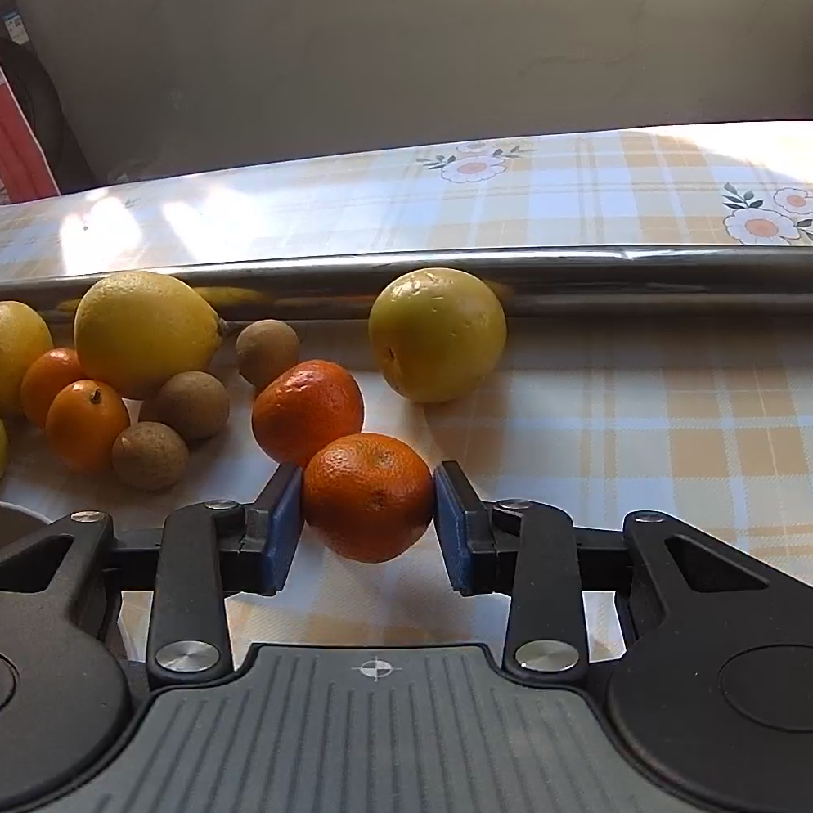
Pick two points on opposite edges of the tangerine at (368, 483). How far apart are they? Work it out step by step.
Real size ≈ 2.9 cm
Opposite edges: (368, 433), (368, 562)
Size in the image = 562 - 433 = 129 px
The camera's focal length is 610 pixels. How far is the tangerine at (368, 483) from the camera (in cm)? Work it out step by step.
Distance = focal length * real size / size in the image = 610 * 2.9 / 129 = 13.7 cm
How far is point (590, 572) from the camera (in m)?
0.086
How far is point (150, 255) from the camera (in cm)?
36.9
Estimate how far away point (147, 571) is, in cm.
8.7
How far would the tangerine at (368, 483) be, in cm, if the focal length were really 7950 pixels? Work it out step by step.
Distance = focal length * real size / size in the image = 7950 * 2.9 / 129 = 178.7 cm
